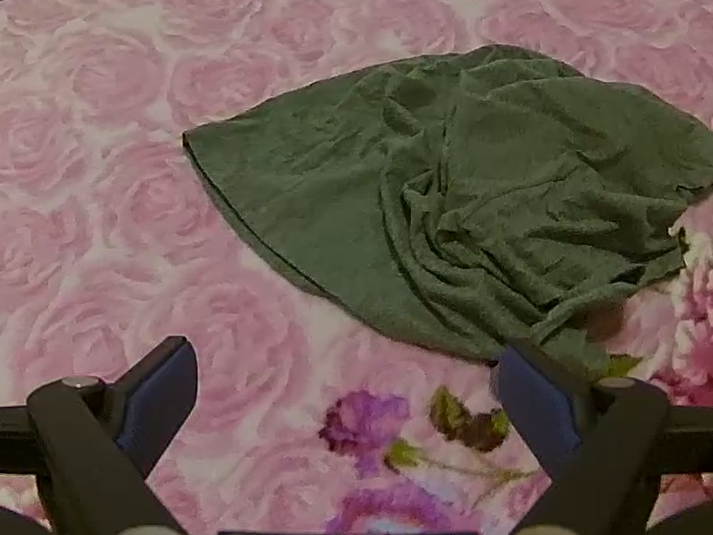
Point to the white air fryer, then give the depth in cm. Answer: I can't spot any white air fryer.
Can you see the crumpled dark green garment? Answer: Yes.
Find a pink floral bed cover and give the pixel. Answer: (45, 151)
